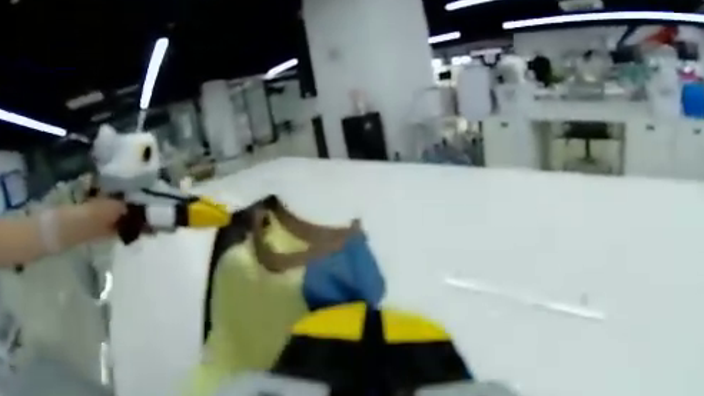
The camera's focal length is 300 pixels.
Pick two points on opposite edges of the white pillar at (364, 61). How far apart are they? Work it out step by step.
True size ~ 138.4 cm
Endpoints: (314, 69), (432, 51)
Apparent size = sqrt((432 - 314)**2 + (69 - 51)**2) = 119 px
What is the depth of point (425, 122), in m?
2.75
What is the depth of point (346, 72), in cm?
305.2
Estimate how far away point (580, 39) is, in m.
4.53
